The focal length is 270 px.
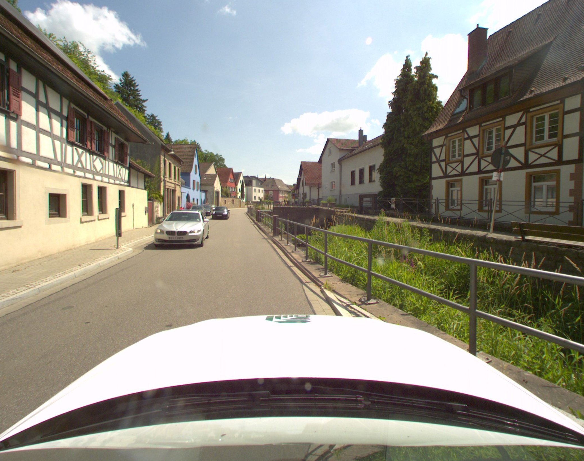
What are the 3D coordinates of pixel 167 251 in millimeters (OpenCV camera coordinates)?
(-4437, 738, 9678)

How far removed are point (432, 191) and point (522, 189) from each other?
226 inches

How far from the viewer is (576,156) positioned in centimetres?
1110

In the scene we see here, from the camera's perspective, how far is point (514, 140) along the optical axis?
43.4ft

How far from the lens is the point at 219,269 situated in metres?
7.07

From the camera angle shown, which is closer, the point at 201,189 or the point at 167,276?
the point at 167,276

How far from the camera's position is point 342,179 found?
37057 millimetres

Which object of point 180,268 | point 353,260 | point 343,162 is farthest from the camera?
point 343,162

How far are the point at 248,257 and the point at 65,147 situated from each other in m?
7.22

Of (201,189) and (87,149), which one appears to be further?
(201,189)

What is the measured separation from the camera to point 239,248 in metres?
10.8

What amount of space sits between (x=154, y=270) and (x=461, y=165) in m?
17.0

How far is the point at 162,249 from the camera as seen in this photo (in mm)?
10173

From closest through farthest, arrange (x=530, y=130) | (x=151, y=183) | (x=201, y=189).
(x=530, y=130)
(x=151, y=183)
(x=201, y=189)

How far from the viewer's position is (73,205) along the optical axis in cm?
904

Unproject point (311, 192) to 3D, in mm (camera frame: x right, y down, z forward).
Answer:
(3493, -7184, 51967)

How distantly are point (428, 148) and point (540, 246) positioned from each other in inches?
645

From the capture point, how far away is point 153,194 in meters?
23.9

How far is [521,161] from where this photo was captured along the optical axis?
13.0 m

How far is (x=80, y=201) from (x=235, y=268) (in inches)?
268

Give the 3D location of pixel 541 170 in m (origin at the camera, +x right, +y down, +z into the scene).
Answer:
(10.97, -2.65, 12.30)

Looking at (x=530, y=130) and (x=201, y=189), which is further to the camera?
(x=201, y=189)

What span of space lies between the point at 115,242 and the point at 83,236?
4.07 feet
